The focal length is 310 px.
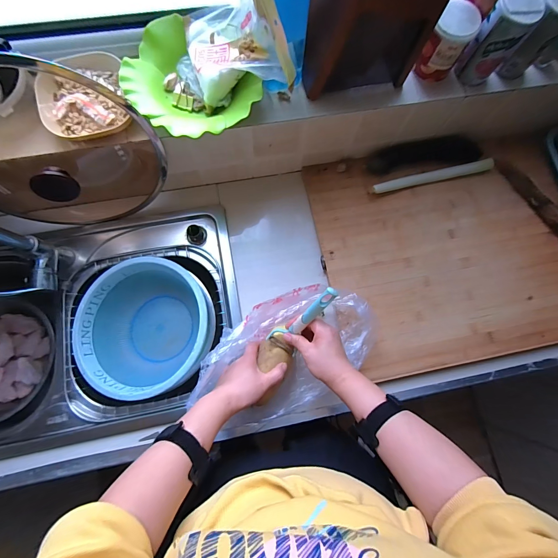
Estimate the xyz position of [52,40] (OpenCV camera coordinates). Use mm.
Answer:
(-345, -364, 467)

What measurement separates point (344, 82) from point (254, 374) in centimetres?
50.9

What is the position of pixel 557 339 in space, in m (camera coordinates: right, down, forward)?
(0.545, 0.117, 0.596)

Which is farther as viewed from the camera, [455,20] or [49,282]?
[49,282]

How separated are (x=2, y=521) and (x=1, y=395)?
0.28 meters

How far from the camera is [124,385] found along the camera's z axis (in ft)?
1.82

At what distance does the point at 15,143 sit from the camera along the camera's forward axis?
51.9 centimetres

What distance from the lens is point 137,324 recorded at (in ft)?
2.12

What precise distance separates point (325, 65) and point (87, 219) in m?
0.54

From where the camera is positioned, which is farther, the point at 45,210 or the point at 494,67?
the point at 45,210

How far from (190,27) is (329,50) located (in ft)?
0.74

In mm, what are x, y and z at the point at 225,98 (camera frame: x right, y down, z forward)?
(-86, -294, 497)

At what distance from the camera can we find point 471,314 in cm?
60.4

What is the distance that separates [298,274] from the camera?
0.65m

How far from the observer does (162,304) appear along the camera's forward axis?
652 mm

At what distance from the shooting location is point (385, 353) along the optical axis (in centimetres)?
59.0

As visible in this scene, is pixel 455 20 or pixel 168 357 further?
pixel 168 357

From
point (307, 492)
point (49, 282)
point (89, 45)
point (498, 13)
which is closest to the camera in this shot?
point (307, 492)

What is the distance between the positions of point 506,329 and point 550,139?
44.0cm

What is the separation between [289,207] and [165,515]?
21.86 inches

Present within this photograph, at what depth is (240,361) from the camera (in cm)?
51.3

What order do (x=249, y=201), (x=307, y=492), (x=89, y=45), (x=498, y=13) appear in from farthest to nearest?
1. (x=249, y=201)
2. (x=89, y=45)
3. (x=498, y=13)
4. (x=307, y=492)

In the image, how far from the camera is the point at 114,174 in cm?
62.3
